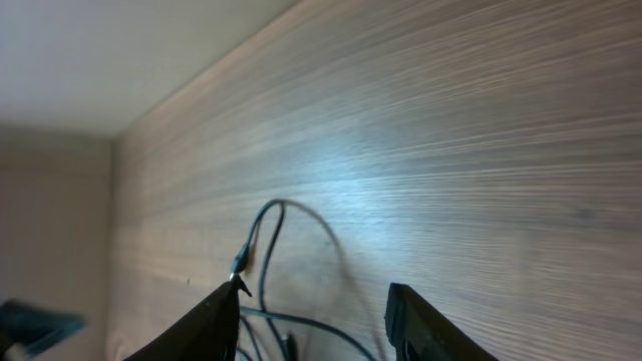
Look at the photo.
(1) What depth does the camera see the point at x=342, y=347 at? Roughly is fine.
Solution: Approximately 13 inches.
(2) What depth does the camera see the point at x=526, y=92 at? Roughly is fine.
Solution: Approximately 9 inches.
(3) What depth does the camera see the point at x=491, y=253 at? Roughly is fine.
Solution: Approximately 9 inches.
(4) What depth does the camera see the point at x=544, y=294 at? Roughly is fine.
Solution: Approximately 8 inches.
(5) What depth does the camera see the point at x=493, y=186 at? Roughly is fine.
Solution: Approximately 9 inches.
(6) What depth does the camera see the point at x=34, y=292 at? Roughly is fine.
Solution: Approximately 34 inches.
